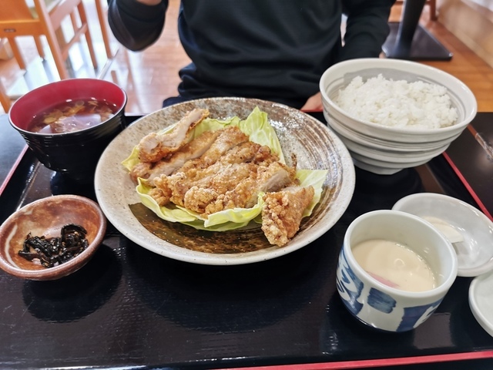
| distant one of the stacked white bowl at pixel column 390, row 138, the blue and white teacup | the stacked white bowl |
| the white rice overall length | 12.4 centimetres |
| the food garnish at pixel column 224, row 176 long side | 18.8 centimetres |
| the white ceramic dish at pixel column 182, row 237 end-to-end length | 24.4 centimetres |
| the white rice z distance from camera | 54.7 centimetres |
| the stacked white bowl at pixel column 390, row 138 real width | 14.3 centimetres |
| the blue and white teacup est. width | 8.7 centimetres |
